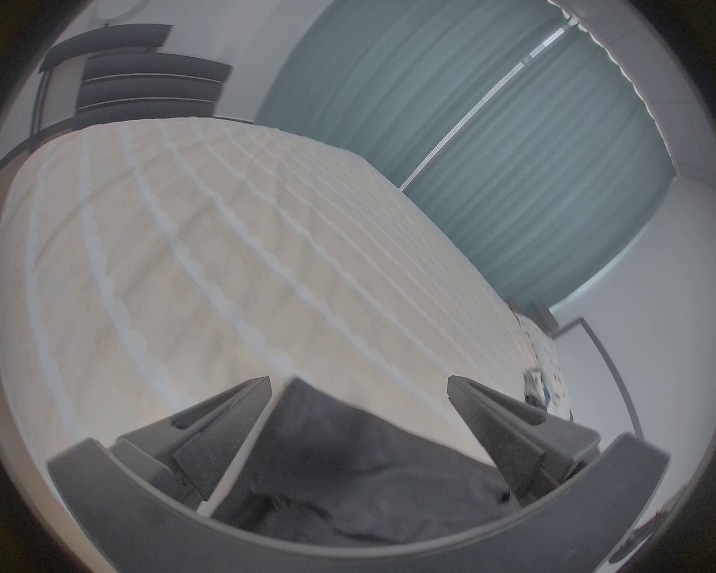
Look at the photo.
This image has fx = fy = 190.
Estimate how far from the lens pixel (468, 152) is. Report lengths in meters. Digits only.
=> 1.071
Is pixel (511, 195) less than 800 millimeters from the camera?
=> no
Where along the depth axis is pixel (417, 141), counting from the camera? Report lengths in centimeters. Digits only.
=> 116.3
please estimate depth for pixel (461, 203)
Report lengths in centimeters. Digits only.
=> 126.0
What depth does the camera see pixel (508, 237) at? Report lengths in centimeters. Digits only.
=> 123.2
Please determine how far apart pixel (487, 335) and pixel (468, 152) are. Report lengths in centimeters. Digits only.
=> 127.3
